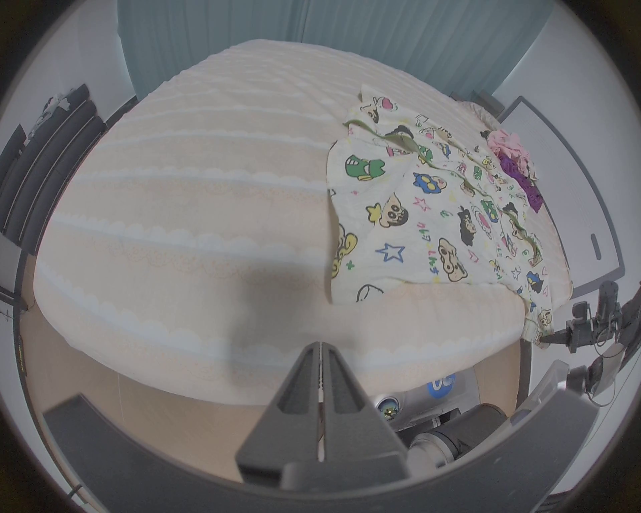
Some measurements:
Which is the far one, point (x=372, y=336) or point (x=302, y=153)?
point (x=302, y=153)
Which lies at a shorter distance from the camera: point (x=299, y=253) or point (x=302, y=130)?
point (x=299, y=253)
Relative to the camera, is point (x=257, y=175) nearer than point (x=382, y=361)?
no
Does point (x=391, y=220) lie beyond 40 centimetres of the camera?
no
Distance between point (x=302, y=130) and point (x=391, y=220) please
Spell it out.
seventeen centimetres
